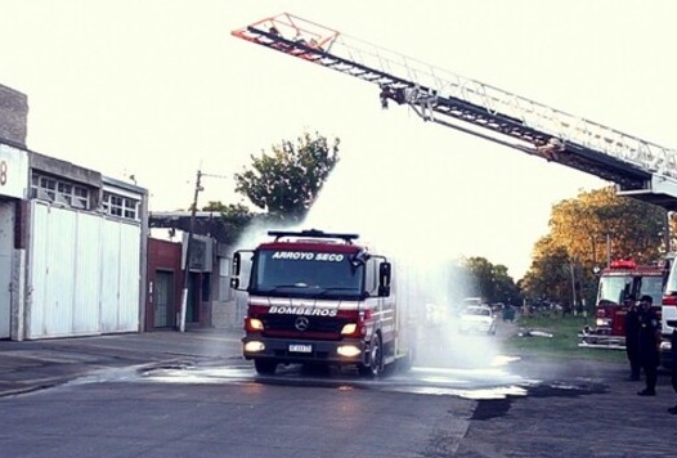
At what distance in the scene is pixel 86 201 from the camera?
36.6 m

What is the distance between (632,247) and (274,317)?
53.2 m

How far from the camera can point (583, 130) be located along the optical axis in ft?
89.0

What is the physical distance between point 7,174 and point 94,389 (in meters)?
13.3

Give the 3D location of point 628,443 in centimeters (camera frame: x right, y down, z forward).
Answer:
(361, 267, 1357)

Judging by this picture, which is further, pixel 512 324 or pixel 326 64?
pixel 512 324

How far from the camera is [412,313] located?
27453mm

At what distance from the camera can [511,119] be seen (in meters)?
27.1

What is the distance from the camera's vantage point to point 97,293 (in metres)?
36.7

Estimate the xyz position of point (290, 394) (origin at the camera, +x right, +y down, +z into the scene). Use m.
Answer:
(-0.82, 2.80, 18.43)

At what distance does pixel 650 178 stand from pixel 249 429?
16631mm

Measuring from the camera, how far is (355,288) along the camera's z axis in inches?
828

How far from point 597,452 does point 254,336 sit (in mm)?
9919

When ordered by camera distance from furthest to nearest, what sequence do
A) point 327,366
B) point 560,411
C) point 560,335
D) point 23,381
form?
1. point 560,335
2. point 327,366
3. point 23,381
4. point 560,411

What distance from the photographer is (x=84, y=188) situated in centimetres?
3641

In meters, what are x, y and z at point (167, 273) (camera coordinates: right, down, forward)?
(-7.44, 1.94, 47.69)

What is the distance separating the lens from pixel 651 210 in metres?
69.0

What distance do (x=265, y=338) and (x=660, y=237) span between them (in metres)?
53.8

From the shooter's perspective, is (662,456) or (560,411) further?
(560,411)

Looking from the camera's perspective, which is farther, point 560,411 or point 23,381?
point 23,381

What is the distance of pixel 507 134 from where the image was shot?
27777 mm

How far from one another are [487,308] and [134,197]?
2419 centimetres

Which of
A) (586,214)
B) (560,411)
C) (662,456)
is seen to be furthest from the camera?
(586,214)
